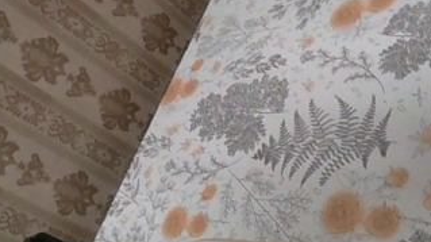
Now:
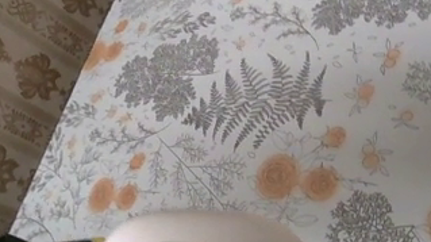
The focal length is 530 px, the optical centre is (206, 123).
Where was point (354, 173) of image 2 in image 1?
[416, 213]
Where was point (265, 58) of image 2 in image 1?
[332, 100]
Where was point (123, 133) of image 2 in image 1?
[196, 165]
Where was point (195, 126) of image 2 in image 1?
[264, 161]
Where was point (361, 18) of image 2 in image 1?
[426, 64]
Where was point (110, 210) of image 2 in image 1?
[182, 236]
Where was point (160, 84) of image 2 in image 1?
[232, 120]
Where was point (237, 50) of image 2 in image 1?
[306, 91]
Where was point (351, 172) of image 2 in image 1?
[413, 212]
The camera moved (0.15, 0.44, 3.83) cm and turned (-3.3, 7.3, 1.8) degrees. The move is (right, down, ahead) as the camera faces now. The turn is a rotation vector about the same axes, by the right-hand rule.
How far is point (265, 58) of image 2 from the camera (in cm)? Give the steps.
Match in image 1: (332, 100)
Lens distortion: small
Corrected for the turn = (332, 100) rotated by (3.3, -7.3, -1.8) degrees = (262, 67)
Shift in y = 67 − 58 = 9 px, too small to triangulate
Depth ≈ 50.8 cm
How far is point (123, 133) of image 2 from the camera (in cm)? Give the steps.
Match in image 1: (196, 165)
Lens distortion: small
Corrected for the turn = (196, 165) rotated by (3.3, -7.3, -1.8) degrees = (129, 136)
Shift in x = 129 − 123 = 6 px, too small to triangulate
Depth ≈ 59.3 cm
